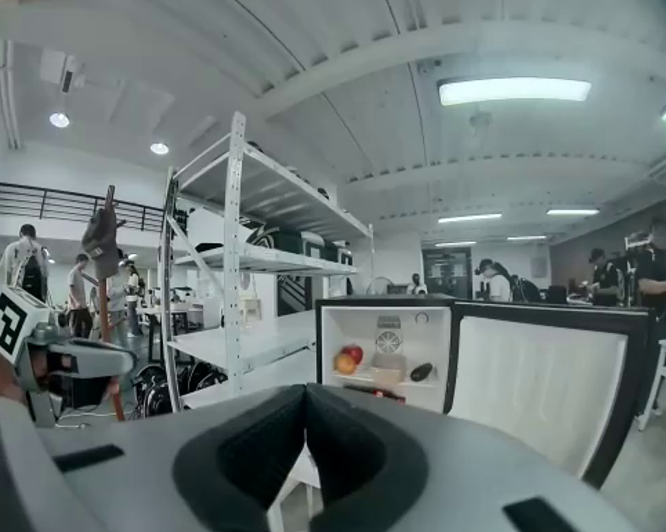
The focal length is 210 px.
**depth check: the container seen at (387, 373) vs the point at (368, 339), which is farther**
The point at (368, 339).

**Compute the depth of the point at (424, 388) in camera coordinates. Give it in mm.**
Roughly 653 millimetres.

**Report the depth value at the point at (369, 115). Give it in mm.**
Roughly 1833 millimetres.

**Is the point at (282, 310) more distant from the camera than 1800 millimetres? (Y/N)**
Y.

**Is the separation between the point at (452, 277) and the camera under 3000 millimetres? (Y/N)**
N.

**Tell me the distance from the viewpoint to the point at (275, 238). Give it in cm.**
Roughly 115.9 centimetres.

